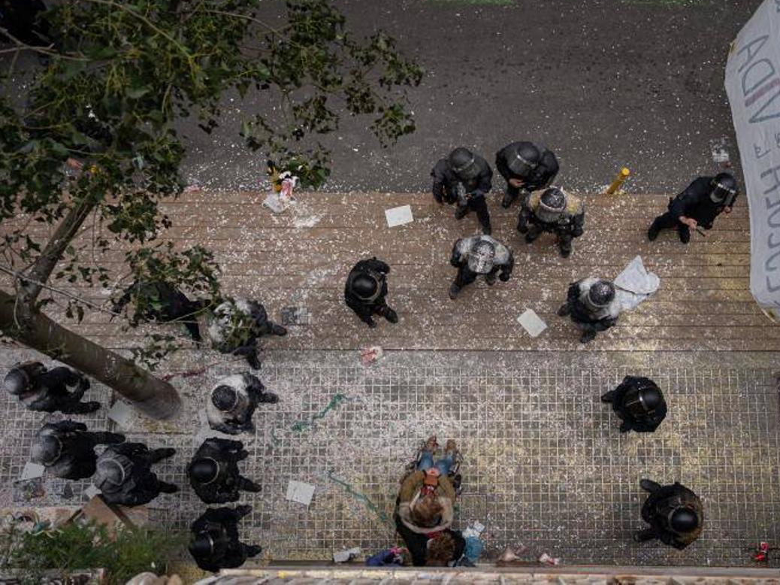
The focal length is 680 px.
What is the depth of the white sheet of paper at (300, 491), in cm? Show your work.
Edges: (286, 488), (313, 495)
True span ≈ 32.5 cm
Apparent span = √((313 − 286)² + (495 − 488)²) = 28 px
Distance = focal length × true span ÷ apparent span = 680 × 32.5 ÷ 28 = 789.3 cm
